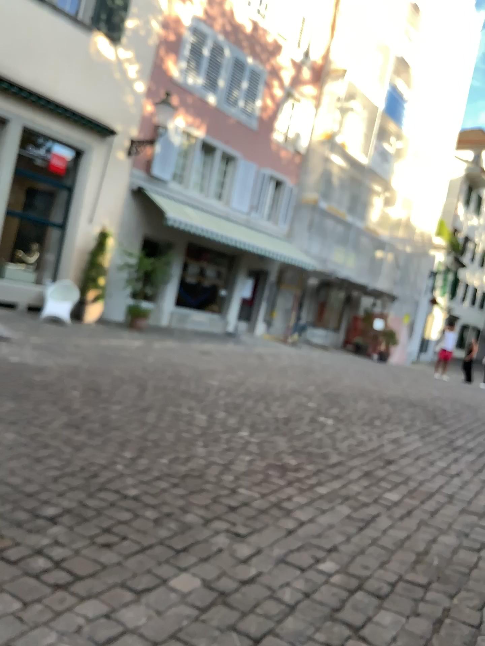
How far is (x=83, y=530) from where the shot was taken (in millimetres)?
2607

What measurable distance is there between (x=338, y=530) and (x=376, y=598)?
68cm

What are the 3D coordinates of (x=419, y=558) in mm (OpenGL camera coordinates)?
(922, -1256, -2850)

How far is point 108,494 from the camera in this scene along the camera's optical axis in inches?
121

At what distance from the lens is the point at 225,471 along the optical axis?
12.5 ft

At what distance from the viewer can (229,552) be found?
259cm

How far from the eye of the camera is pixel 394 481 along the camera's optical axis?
4148mm

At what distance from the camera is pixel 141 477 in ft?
11.3

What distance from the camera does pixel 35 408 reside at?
472 cm

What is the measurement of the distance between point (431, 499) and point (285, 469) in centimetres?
104

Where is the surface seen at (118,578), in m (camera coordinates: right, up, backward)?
(-0.50, -1.07, -2.24)

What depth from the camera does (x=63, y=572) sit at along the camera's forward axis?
2.22 metres

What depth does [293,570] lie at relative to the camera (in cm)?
250

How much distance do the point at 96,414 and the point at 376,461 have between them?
247 centimetres

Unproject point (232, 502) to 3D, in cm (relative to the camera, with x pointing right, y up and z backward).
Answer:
(-5, -111, -326)

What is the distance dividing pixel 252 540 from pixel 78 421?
2.26 m
